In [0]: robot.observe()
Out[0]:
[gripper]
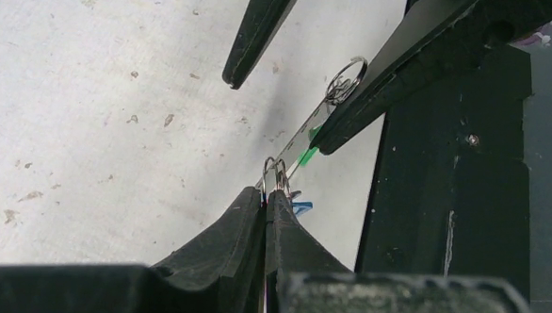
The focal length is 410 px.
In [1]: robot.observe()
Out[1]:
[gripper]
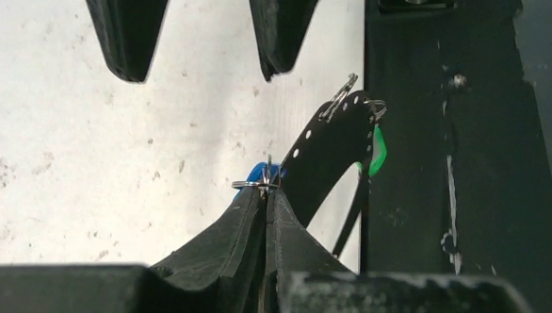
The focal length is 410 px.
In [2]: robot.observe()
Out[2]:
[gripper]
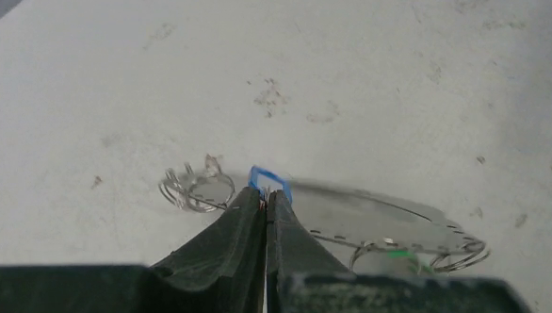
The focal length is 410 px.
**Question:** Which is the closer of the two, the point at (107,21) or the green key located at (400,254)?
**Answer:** green key located at (400,254)

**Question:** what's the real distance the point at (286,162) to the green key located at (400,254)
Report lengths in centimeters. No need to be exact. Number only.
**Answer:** 10

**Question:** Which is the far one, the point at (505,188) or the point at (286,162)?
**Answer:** point at (286,162)

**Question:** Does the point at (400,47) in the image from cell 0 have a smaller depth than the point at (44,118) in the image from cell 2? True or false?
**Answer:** True.

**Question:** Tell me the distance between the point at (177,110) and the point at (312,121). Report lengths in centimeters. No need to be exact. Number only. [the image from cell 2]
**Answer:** 12

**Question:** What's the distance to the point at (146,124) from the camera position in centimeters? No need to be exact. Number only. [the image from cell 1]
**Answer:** 39

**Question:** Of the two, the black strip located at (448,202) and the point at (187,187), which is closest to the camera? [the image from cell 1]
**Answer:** black strip located at (448,202)

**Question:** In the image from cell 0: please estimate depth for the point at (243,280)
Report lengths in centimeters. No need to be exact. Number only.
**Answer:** 9

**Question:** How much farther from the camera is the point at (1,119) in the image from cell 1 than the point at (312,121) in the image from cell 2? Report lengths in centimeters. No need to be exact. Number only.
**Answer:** 13

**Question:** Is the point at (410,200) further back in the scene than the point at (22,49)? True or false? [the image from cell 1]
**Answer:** False.

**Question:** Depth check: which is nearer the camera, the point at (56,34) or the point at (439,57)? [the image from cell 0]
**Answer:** point at (439,57)

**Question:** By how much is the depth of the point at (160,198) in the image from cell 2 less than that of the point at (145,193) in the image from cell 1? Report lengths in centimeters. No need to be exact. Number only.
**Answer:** 6

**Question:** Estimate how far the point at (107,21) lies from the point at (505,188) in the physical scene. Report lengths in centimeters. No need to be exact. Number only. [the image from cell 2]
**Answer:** 39

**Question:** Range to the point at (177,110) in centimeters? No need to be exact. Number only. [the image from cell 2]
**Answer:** 34

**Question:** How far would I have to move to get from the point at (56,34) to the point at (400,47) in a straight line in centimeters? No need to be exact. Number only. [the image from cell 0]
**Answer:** 26

